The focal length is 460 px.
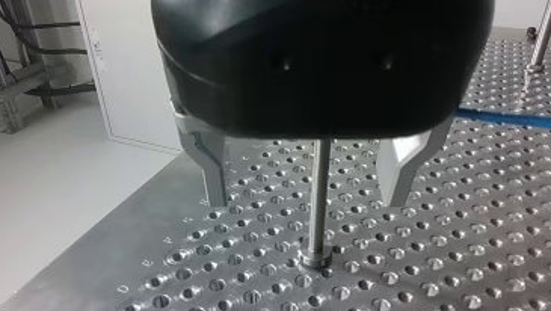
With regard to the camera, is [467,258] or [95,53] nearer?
[467,258]

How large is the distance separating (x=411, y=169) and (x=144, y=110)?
5.136 ft

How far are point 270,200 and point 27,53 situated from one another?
1.91 metres

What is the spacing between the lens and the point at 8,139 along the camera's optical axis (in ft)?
5.82

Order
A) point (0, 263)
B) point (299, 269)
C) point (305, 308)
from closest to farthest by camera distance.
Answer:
point (305, 308) < point (299, 269) < point (0, 263)

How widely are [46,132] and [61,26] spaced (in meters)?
0.42

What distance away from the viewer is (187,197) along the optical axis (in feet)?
0.99

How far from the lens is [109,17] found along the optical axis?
1.47 m

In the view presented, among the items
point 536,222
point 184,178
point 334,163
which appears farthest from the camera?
point 334,163

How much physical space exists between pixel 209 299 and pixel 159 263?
3.9 cm

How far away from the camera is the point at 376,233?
0.896 ft

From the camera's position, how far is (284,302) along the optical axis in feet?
0.74

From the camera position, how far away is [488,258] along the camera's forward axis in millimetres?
254

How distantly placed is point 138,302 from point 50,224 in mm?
1279

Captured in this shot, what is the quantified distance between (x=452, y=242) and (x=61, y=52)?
1919mm

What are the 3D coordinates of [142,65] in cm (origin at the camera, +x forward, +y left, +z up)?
(152.2, 43.9, 29.7)

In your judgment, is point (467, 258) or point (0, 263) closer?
point (467, 258)

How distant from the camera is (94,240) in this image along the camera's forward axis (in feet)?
0.87

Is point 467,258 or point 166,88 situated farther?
point 166,88

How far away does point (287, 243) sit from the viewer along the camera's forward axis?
0.866 ft

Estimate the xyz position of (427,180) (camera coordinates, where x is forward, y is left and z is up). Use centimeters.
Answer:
(32.0, -10.6, -1.7)

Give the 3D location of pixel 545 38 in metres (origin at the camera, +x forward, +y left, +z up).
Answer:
(0.484, -0.280, 0.121)

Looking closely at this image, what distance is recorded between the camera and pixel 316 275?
0.794 feet
